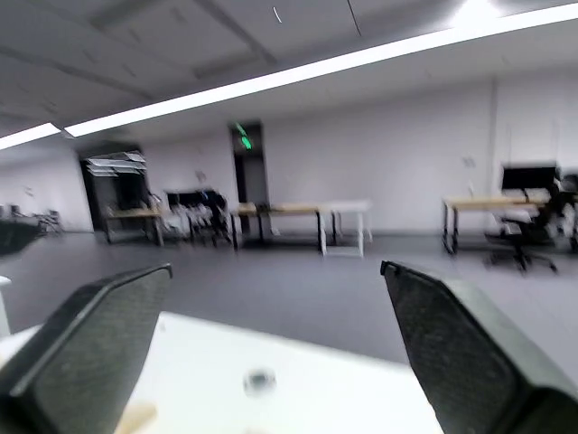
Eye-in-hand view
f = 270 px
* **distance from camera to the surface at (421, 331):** 75 mm
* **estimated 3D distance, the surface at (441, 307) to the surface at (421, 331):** 12 mm
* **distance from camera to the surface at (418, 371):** 78 mm
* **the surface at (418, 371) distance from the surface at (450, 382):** 14 mm
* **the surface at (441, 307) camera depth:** 67 mm
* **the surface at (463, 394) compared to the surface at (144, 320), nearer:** The surface at (463, 394)
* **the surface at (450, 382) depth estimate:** 64 mm
